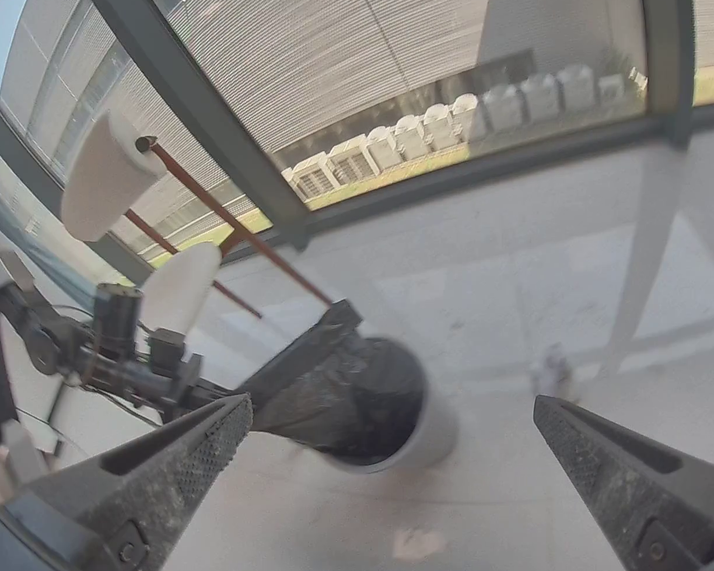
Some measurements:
estimated depth of the spot at (461, 115) (cm): 84.0
foreground pick, the spot at (157, 100) vs the spot at (545, 86): spot at (545, 86)
camera proximity the spot at (216, 343) vs the spot at (231, 58): spot at (231, 58)
measured depth of the spot at (184, 46) (cm): 77.1
the spot at (408, 182) camera range (cm): 107.4
